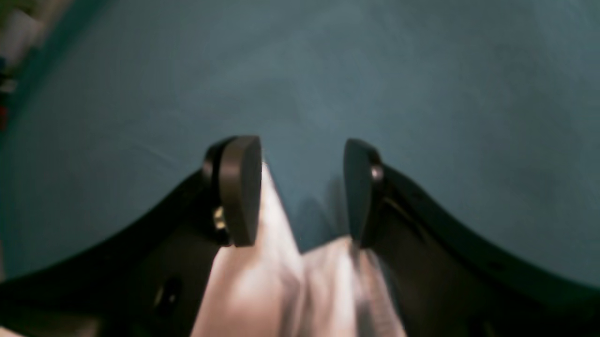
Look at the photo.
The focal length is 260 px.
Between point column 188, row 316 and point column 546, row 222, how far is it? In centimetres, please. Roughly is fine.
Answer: roughly 13 cm
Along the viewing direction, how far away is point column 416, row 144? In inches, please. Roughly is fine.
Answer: roughly 5 in
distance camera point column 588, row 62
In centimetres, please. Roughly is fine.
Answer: roughly 10 cm
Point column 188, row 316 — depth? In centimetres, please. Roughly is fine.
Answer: roughly 8 cm
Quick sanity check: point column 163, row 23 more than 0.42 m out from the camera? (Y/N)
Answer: N
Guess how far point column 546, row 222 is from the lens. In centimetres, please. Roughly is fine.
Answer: roughly 10 cm
